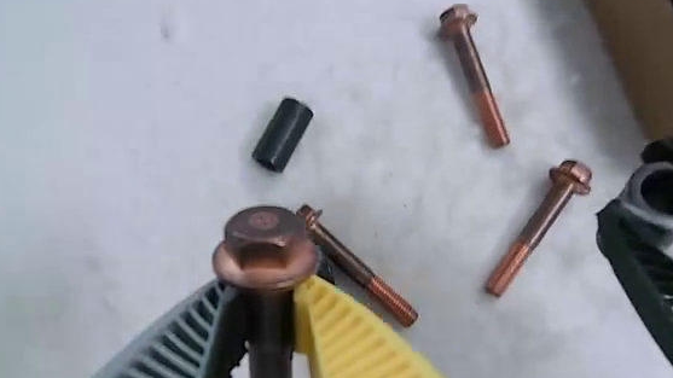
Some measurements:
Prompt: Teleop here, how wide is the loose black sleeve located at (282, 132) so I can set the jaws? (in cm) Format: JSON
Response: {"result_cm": 1.8}

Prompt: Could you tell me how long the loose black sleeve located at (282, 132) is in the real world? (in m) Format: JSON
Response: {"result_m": 0.038}

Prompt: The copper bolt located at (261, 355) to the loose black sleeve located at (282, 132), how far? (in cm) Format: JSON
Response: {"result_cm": 16.6}

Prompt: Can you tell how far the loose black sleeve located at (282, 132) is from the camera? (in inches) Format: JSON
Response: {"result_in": 10.8}

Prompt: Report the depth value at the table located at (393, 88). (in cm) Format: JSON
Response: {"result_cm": 29.0}

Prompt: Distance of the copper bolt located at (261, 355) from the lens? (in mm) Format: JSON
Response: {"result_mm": 124}

